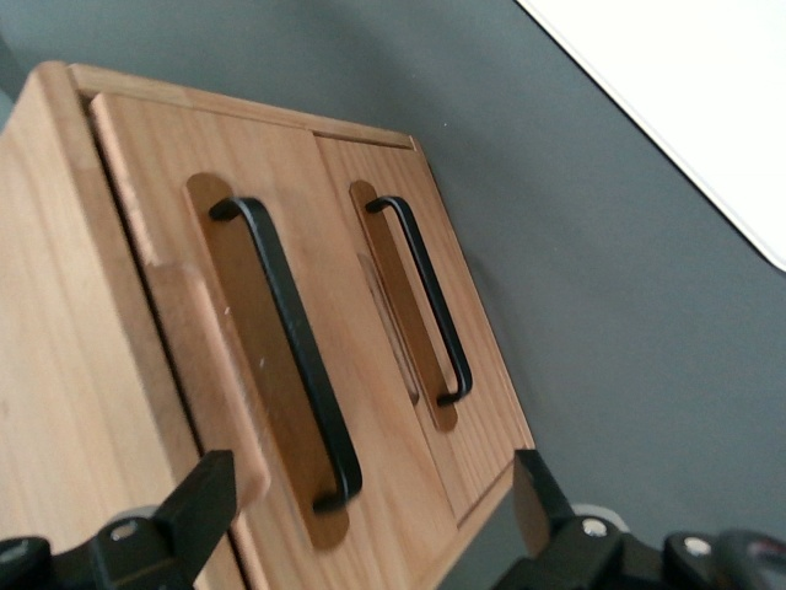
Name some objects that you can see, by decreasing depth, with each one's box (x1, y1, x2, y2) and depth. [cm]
1. white panel: [517, 0, 786, 270], 34.3 cm
2. wooden cabinet: [0, 64, 532, 589], 23.1 cm

